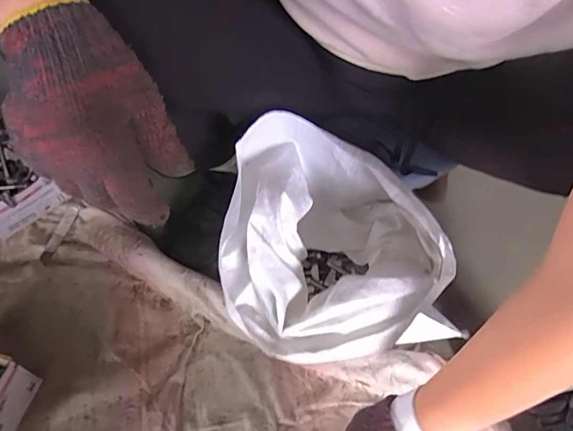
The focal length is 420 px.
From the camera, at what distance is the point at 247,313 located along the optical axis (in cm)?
41.4

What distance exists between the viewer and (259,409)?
1.782ft

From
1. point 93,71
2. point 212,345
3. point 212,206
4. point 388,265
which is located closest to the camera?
point 93,71

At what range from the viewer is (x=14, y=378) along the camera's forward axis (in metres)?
0.50

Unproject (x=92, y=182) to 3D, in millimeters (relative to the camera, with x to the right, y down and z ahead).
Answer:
(-121, -21, 264)

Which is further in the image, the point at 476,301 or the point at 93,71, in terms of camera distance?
the point at 476,301

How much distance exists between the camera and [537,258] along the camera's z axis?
0.61 metres

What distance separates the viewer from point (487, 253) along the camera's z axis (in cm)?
65.5

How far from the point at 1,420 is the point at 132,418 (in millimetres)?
146

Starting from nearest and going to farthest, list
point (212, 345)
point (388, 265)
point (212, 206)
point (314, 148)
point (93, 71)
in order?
1. point (93, 71)
2. point (388, 265)
3. point (314, 148)
4. point (212, 345)
5. point (212, 206)

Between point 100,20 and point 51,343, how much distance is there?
0.49 m

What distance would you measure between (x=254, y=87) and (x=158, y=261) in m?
0.29

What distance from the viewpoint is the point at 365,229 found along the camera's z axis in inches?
22.39

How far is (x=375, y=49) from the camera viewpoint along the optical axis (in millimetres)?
371

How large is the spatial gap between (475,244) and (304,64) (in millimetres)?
392

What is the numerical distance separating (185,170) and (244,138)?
168 millimetres

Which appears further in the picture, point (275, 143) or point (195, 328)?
point (195, 328)

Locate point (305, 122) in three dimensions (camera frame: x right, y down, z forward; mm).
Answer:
(21, -102, 464)

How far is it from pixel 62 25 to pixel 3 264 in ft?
1.78

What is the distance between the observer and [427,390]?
367 mm

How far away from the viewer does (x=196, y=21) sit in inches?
16.39

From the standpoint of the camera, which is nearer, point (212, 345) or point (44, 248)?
point (212, 345)

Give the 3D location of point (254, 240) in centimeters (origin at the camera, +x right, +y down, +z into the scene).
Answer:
(-3.0, 2.3, 39.6)
